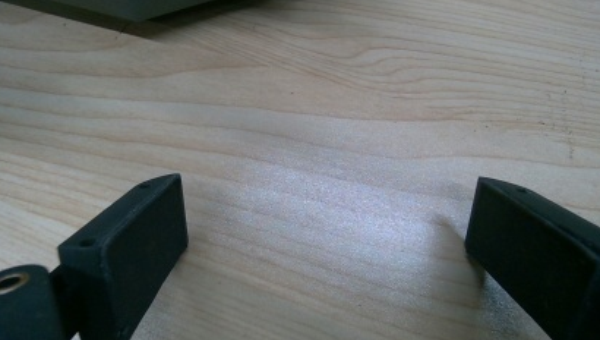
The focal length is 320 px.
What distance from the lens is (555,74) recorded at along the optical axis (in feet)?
0.358

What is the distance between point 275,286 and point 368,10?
0.105 m

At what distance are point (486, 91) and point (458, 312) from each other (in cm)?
7.1

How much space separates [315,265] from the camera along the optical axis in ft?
0.282

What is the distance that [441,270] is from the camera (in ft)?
0.278

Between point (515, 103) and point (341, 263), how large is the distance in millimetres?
78

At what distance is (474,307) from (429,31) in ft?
0.305

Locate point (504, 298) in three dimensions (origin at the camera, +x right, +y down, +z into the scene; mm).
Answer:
(49, 31, 77)

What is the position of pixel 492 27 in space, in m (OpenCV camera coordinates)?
(0.072, -0.053, 0.118)

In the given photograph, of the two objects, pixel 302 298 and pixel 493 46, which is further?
pixel 493 46

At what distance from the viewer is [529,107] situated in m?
0.104

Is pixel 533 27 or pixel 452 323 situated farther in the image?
pixel 533 27

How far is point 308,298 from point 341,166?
0.127 ft

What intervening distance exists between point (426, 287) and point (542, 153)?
0.056m

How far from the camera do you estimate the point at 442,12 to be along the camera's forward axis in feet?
0.397

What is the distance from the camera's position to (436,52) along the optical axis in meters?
0.112

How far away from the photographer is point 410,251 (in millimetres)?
87

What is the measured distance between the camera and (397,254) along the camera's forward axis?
87mm

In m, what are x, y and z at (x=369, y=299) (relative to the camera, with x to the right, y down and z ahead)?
(0.018, 0.033, 0.082)

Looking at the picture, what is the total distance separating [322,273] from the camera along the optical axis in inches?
3.36

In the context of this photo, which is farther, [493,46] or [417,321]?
[493,46]
